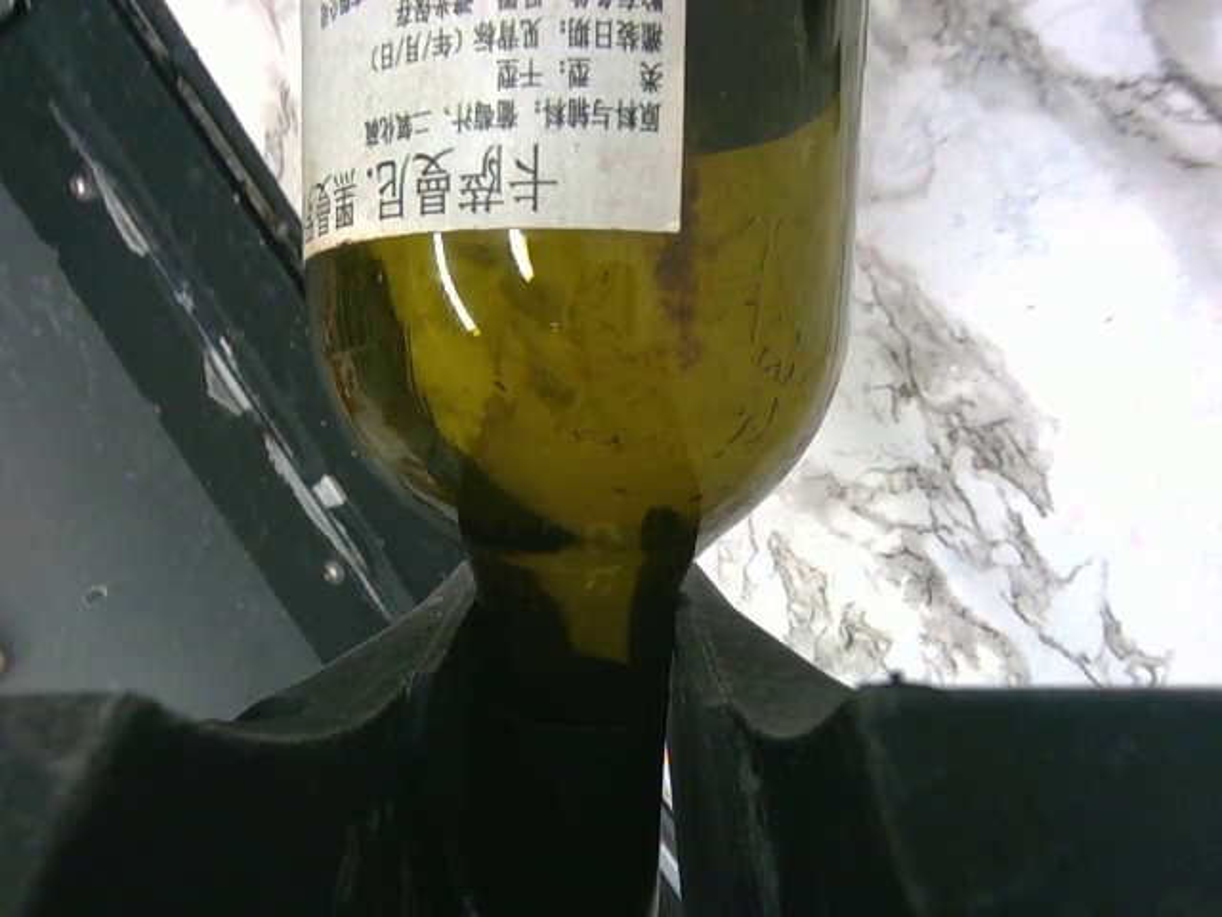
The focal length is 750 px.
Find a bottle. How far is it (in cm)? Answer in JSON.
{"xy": [579, 211], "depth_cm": 7.1}
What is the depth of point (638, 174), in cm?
7.1
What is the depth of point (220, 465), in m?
0.402
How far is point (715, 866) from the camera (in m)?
0.075
